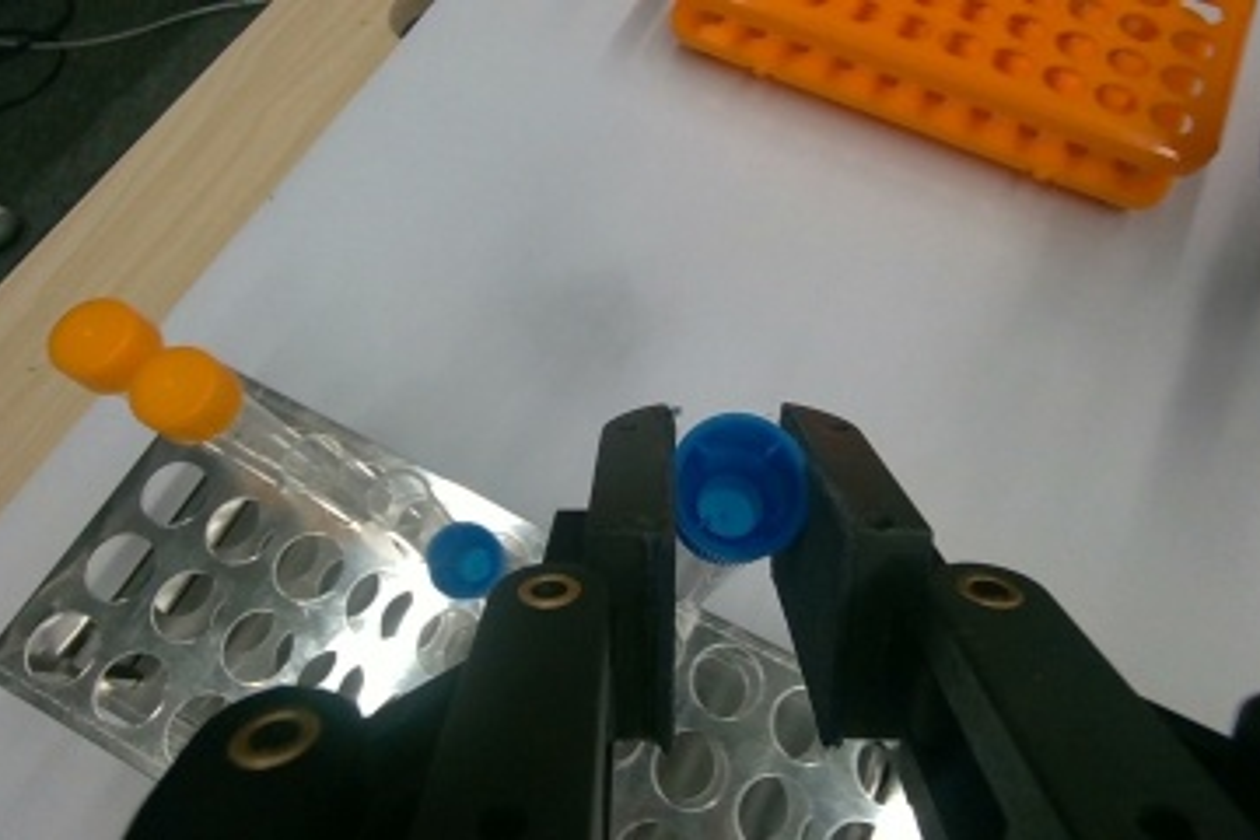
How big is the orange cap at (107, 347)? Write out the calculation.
True size ≈ 2.1 cm
Edge pixels: (68, 315), (136, 371)
Apparent size = √((136 - 68)² + (371 - 315)²) = 88 px
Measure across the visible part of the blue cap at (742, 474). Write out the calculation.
True size ≈ 1.8 cm
Edge pixels: (742, 414), (742, 561)
Apparent size = 561 - 414 = 147 px
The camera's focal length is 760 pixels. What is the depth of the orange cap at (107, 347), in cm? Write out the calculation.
Depth = focal length · true size / apparent size = 760 · 2.1 / 88 = 18.1 cm
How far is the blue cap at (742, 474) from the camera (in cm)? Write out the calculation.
Depth = focal length · true size / apparent size = 760 · 1.8 / 147 = 9.3 cm
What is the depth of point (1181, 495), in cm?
29.9
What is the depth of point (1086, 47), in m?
0.321
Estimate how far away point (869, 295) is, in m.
0.328
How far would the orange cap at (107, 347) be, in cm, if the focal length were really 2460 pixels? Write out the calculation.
Depth = focal length · true size / apparent size = 2460 · 2.1 / 88 = 58.7 cm
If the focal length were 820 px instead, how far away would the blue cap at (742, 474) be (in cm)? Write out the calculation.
Depth = focal length · true size / apparent size = 820 · 1.8 / 147 = 10.0 cm
